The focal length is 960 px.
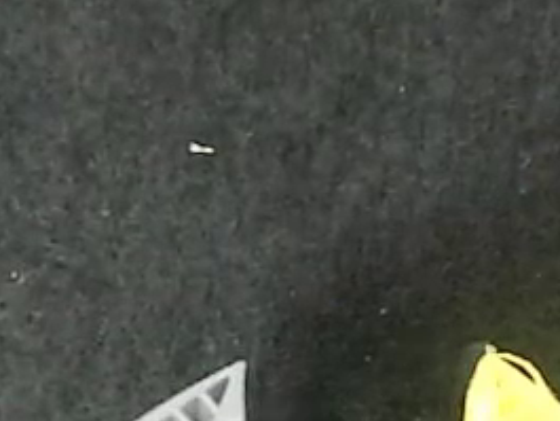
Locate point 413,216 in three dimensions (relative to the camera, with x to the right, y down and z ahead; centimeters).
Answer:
(1.9, 0.1, 13.4)

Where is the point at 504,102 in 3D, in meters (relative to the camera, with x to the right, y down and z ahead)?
(0.031, -0.015, 0.133)

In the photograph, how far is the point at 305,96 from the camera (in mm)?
134

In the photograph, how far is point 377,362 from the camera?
13.5 cm

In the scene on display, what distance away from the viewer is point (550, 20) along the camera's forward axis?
132 millimetres

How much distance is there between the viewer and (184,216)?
0.14 meters

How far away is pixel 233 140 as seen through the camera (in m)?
0.13

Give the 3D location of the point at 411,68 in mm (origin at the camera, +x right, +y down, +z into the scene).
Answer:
(18, -20, 133)

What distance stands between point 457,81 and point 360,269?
2.9 centimetres

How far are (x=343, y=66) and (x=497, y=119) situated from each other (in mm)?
23

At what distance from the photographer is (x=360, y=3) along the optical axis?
133mm

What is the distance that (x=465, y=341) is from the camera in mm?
135

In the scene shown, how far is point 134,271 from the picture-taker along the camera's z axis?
0.14 m

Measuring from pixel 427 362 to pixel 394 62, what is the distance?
4.2cm

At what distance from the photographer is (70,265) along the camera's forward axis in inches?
5.34

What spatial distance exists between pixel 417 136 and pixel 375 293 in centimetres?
2.3

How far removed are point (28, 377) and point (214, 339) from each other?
0.088 feet
